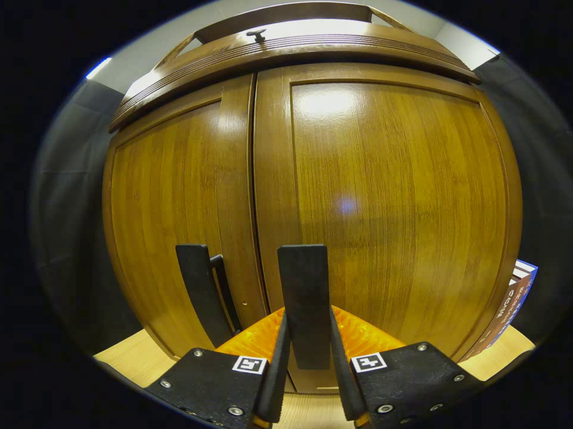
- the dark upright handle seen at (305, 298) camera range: 12.3 centimetres.
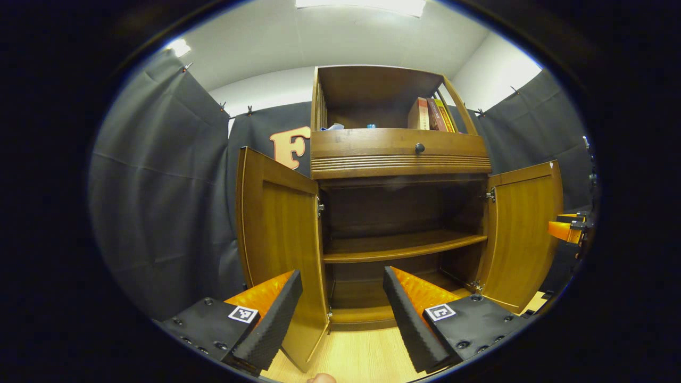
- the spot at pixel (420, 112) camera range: 59.5 centimetres.
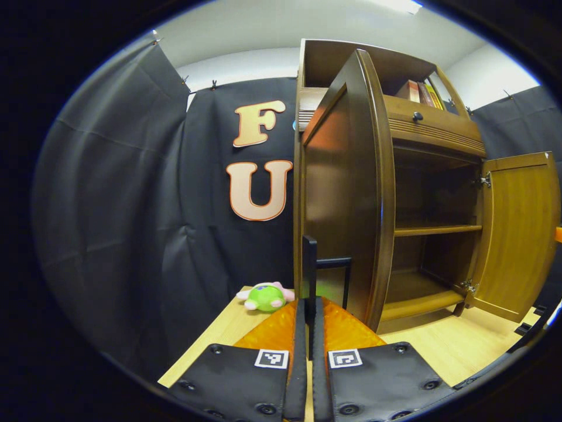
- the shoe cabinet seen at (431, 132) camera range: 31.3 centimetres.
